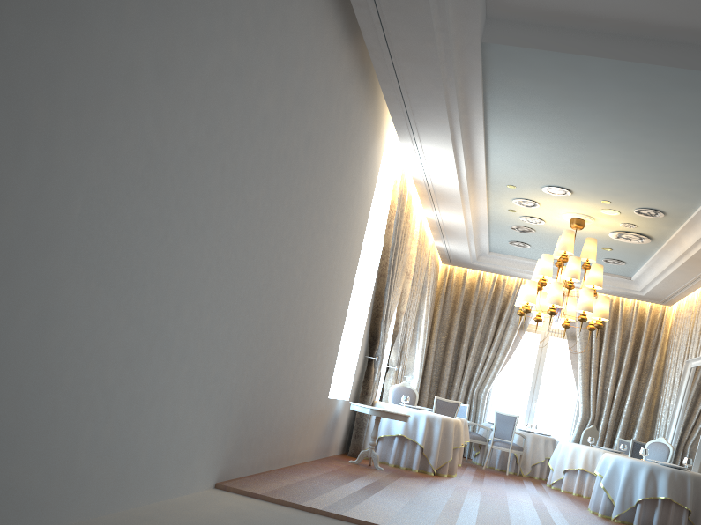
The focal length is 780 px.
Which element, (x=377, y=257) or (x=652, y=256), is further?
(x=652, y=256)

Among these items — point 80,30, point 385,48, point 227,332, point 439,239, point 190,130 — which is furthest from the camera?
point 439,239

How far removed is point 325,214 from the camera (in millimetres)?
7865

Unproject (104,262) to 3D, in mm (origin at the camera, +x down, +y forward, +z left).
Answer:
(3, 3935, 1225)

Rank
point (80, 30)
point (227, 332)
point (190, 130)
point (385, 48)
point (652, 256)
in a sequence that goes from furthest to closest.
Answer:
1. point (652, 256)
2. point (385, 48)
3. point (227, 332)
4. point (190, 130)
5. point (80, 30)

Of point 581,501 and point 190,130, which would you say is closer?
point 190,130

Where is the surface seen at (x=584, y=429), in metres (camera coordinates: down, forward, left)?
(3.51, 16.18, -4.91)

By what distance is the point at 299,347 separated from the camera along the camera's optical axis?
781cm

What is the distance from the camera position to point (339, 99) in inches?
299

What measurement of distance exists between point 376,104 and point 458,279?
8.88m

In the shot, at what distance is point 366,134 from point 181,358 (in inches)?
180

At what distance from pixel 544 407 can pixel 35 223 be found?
2143 centimetres

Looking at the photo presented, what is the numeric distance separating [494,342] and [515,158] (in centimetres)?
741

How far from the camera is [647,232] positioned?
1226 centimetres

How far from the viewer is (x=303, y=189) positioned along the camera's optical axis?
6.98 meters

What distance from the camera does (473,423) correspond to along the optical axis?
49.5 feet

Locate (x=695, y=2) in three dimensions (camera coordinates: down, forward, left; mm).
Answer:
(-2093, 6296, -2772)

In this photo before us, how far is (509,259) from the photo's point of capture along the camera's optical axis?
53.6 ft

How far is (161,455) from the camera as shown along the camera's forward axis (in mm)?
5031

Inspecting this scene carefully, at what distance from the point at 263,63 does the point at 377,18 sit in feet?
5.38

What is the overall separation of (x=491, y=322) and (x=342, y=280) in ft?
28.1

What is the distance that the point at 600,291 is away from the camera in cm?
1645

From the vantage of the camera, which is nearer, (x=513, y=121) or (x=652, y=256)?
(x=513, y=121)
